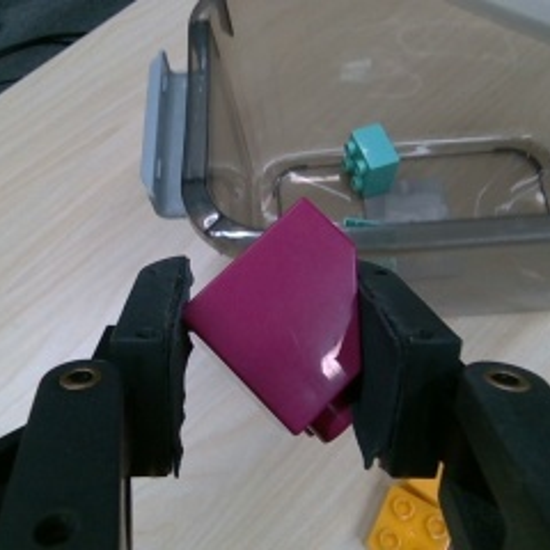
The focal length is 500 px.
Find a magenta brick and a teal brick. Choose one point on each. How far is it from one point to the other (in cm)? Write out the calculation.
Magenta brick: pixel (283, 317), depth ≈ 9.6 cm
Teal brick: pixel (370, 161), depth ≈ 30.1 cm
Offset across the image ≈ 11.0 cm
Depth offset = 30.1 - 9.6 = 20.5 cm
Straight-line distance = √(offset across the image² + depth offset²) = √(11.0² + 20.5²) = 23.3 cm
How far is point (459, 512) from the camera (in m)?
0.069
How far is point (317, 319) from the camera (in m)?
0.095
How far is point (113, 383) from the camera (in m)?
0.070
